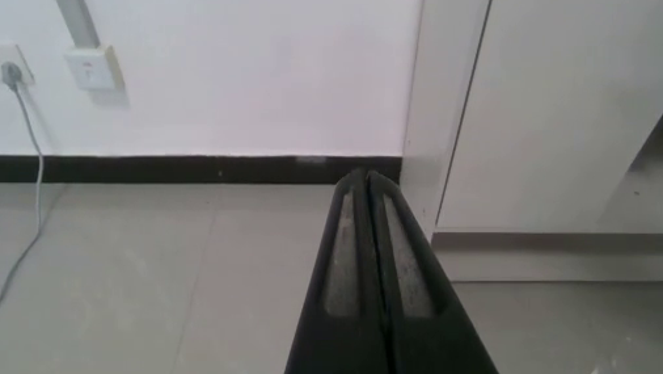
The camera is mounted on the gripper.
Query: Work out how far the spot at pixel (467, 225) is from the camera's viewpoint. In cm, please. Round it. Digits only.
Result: 65
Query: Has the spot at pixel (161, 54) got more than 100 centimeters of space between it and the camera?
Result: No
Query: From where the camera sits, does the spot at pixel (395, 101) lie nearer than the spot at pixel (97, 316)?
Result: No
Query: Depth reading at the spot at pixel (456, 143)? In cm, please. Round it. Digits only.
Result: 54
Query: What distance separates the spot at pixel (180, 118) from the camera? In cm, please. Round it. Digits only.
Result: 82
